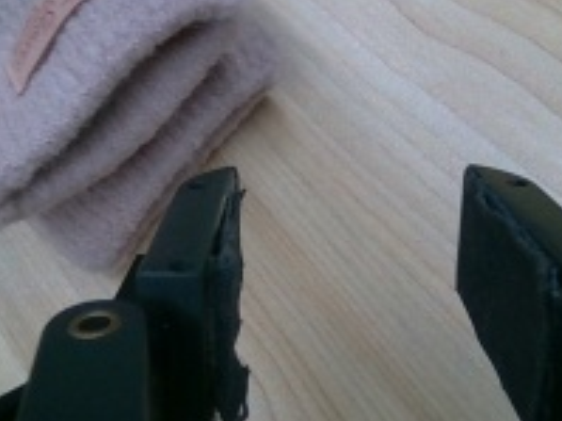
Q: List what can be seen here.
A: A folded pinkish-grey fabric item with a small tag, a pale wood-grain surface and two dark gripper fingers.
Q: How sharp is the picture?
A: It is rather soft and slightly blurry, with little fine detail.
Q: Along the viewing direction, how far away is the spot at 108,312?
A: About 71 mm.
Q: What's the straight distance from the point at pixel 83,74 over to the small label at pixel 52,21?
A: About 15 mm.
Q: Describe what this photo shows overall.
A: A soft, folded pinkish-grey fabric item lies on a pale wood-grain surface at the upper left. Two dark gripper fingers reach in from the lower part of the view, with an open gap between them.
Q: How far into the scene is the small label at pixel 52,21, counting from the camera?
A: About 135 mm.
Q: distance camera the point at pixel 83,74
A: About 133 mm.
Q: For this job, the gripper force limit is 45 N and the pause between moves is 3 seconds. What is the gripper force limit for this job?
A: The gripper force limit is 45 N.
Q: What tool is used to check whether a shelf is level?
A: A spirit level.
